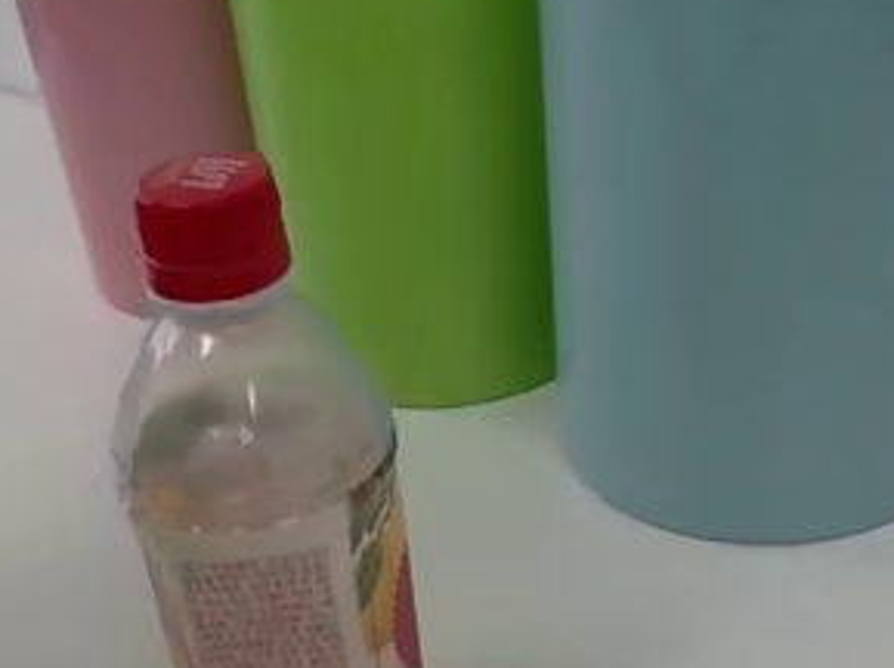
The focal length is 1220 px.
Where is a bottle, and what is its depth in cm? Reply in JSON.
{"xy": [279, 542], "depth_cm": 26.9}
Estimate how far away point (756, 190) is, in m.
0.362
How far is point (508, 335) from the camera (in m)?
0.530
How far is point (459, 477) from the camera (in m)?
0.505
